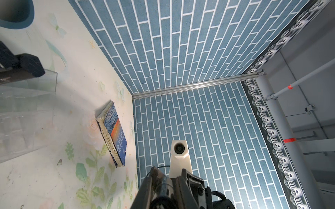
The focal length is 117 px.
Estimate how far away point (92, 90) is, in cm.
36.8
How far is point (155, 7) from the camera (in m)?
0.391
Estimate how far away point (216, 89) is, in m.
0.860
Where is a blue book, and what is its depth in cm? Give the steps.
Pixel: (114, 135)
Opposite edges: (103, 109), (122, 166)
Apparent size = √((122 − 103)² + (166 − 109)²) = 60 px
Physical size ≈ 22.6 cm
Distance from the camera = focal length × physical size ÷ apparent size = 117 × 22.6 ÷ 60 = 44.1 cm
